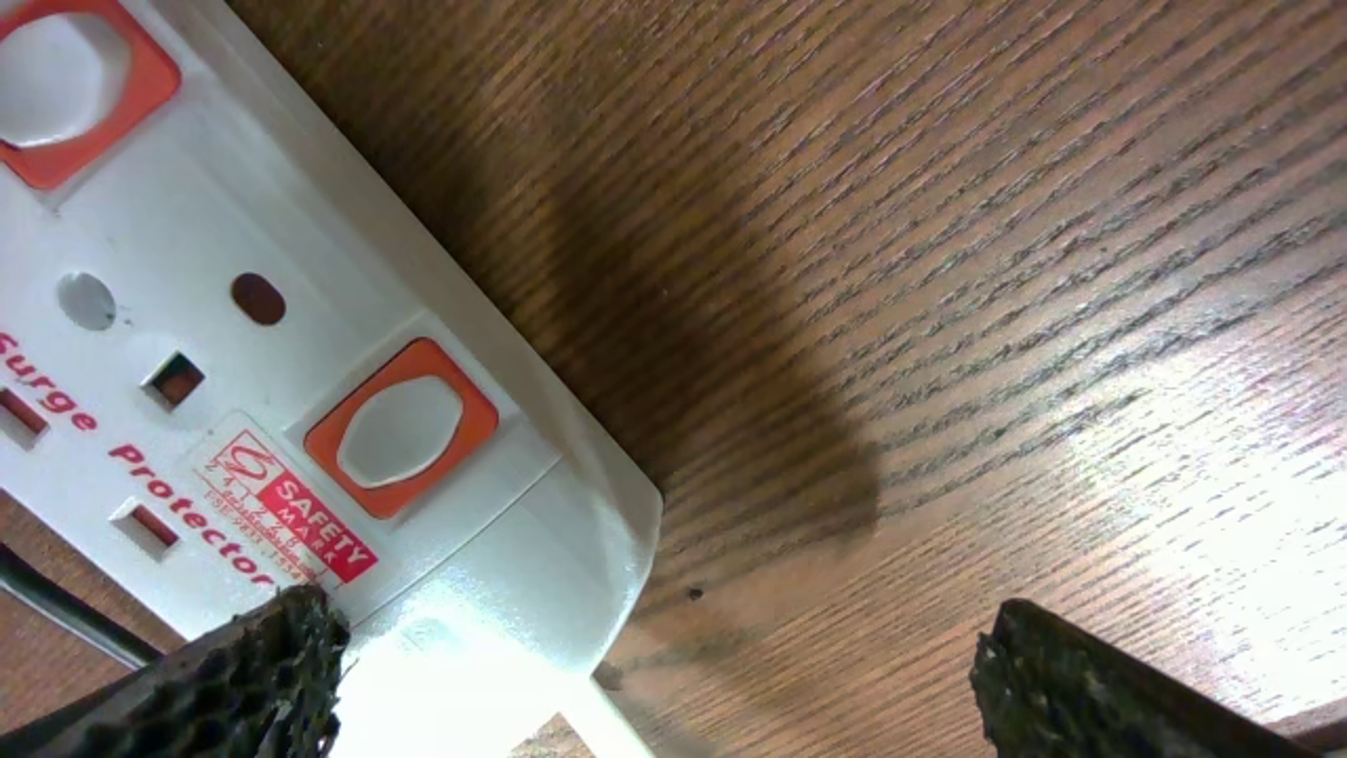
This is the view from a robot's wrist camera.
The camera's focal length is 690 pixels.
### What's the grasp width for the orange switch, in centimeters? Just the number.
1.6

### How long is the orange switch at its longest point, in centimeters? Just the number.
2.3

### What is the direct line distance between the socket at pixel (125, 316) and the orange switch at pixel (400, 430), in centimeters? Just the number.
3.7

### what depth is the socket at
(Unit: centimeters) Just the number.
8.6

